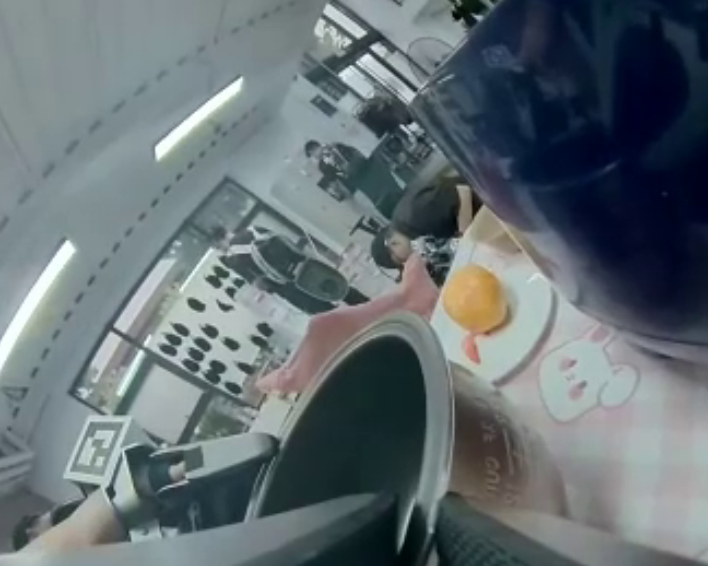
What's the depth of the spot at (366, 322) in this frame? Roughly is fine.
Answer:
Roughly 111 cm.
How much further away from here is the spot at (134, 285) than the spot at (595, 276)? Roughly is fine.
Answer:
Roughly 387 cm.
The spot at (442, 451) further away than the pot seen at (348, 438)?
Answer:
No.
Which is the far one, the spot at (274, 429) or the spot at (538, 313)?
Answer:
The spot at (274, 429).
